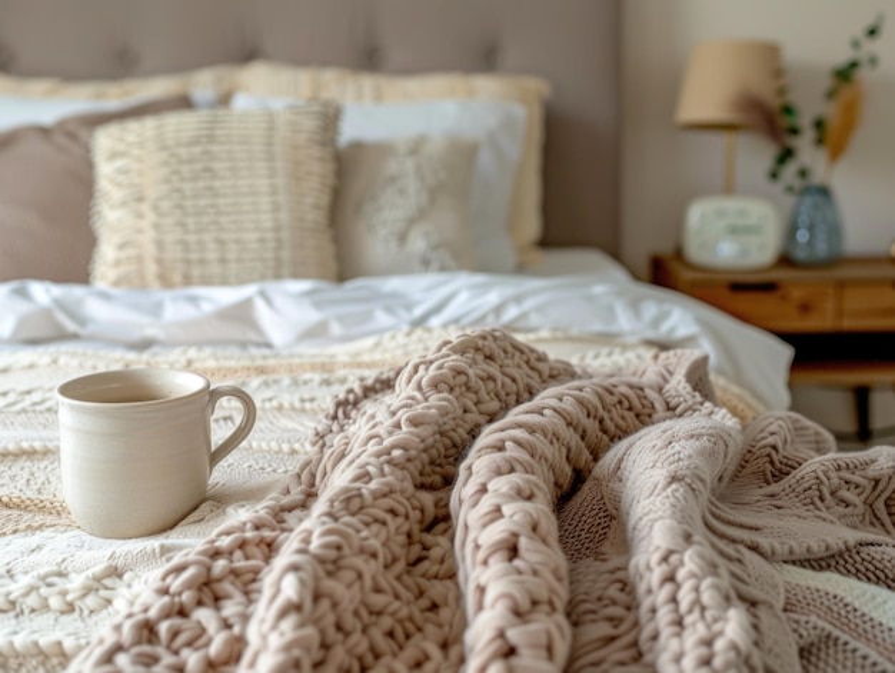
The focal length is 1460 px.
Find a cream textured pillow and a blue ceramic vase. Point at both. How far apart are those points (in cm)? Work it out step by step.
Cream textured pillow: at (426, 92), depth ≈ 288.2 cm
Blue ceramic vase: at (814, 227), depth ≈ 302.2 cm
Gap in the image plane ≈ 83.8 cm
Depth gap = 302.2 − 288.2 = 14.0 cm
Total distance = √(gap in the image plane² + depth gap²) = √(83.8² + 14.0²) = 85.0 cm
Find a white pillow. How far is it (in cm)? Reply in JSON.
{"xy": [453, 123], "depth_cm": 273.8}
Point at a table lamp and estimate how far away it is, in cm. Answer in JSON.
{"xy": [729, 115], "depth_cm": 293.2}
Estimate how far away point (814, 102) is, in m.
3.19
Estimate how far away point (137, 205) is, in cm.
243.2
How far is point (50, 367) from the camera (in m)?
2.08
